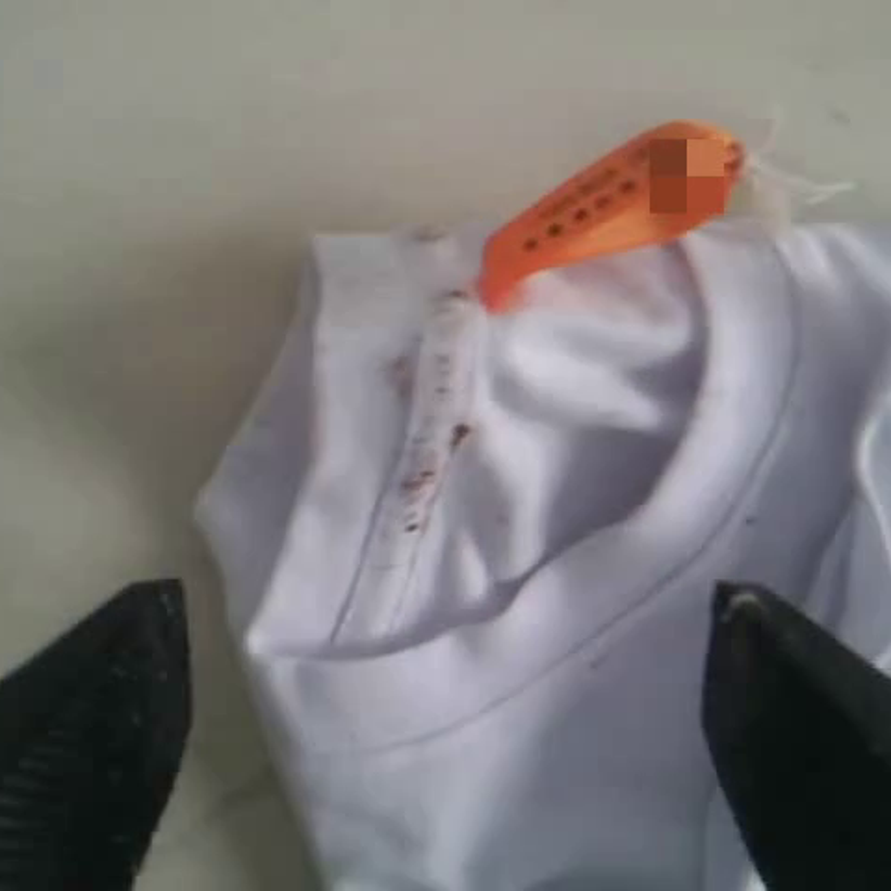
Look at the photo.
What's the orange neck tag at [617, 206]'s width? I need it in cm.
Roughly 1.5 cm.
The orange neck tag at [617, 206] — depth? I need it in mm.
Roughly 151 mm.
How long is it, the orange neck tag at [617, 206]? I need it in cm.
Probably 4.9 cm.
